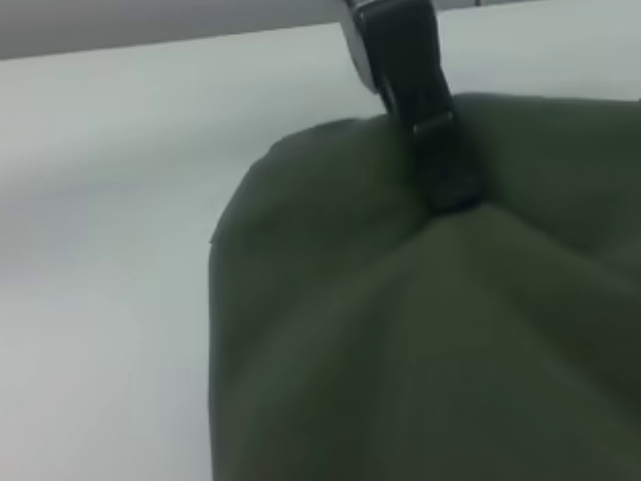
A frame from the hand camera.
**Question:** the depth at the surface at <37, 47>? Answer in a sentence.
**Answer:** From the viewpoint of this photo, the surface at <37, 47> is 30.4 inches away.

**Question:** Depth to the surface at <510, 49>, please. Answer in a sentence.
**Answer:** The camera is separated from the surface at <510, 49> by 27.2 inches.

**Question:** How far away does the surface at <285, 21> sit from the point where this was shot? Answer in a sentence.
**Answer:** Seen from the camera, the surface at <285, 21> lies at a depth of 31.1 inches.

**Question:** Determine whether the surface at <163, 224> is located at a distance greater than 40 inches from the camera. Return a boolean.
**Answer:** false

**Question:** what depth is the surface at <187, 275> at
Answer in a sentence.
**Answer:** From the lens, the surface at <187, 275> is about 19.0 inches away.

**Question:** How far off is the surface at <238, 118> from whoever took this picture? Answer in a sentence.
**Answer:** The z-distance from the camera to the surface at <238, 118> is 24.6 inches.

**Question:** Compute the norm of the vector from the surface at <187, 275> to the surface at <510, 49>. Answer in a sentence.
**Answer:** The surface at <510, 49> lies at a distance from the surface at <187, 275> of about 11.4 inches.

